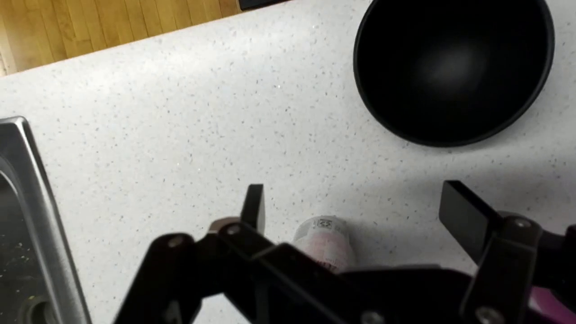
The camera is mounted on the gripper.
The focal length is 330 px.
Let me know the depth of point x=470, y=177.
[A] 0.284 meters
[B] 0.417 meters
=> [A] 0.284 meters
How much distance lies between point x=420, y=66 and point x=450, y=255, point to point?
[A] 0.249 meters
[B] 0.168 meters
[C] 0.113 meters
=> [B] 0.168 meters
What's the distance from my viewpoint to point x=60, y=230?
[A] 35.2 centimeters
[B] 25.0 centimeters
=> [A] 35.2 centimeters
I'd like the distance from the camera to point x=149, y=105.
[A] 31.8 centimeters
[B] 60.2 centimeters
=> [A] 31.8 centimeters
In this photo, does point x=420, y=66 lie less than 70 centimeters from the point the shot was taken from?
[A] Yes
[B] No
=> [A] Yes
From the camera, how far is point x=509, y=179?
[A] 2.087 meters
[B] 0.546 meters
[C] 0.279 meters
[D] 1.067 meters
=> [C] 0.279 meters
